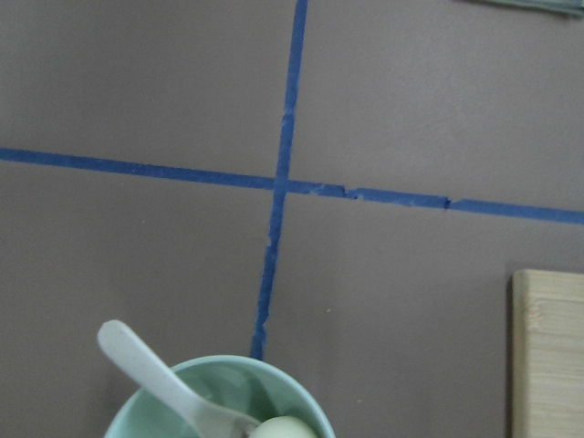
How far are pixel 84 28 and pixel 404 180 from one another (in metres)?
0.294

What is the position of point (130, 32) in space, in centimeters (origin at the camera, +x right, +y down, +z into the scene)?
(-13.7, -15.5, 35.3)

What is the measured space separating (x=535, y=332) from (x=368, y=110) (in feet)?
0.656

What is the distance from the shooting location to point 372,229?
315mm

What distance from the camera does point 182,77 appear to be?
344mm

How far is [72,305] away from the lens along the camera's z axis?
303 mm

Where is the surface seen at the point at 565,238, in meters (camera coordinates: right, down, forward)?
(0.202, 0.016, 0.312)

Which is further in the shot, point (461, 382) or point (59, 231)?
point (59, 231)

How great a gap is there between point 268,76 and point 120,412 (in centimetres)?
26.1

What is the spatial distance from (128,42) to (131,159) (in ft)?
0.342

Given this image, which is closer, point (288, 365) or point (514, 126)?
point (288, 365)

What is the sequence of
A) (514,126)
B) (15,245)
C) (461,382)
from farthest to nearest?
(514,126), (15,245), (461,382)

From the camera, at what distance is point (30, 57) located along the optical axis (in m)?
0.348

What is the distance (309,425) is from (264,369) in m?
0.043

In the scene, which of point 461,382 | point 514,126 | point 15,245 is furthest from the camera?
point 514,126

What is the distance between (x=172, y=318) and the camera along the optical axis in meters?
0.300

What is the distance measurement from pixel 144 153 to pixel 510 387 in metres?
0.315

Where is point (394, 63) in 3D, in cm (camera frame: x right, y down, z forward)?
(8.3, -12.6, 34.5)

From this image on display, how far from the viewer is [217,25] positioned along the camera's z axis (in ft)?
1.163

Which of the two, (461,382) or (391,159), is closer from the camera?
(461,382)

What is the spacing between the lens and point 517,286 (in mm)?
298

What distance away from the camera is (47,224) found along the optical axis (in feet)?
1.037

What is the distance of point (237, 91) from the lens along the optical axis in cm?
34.0
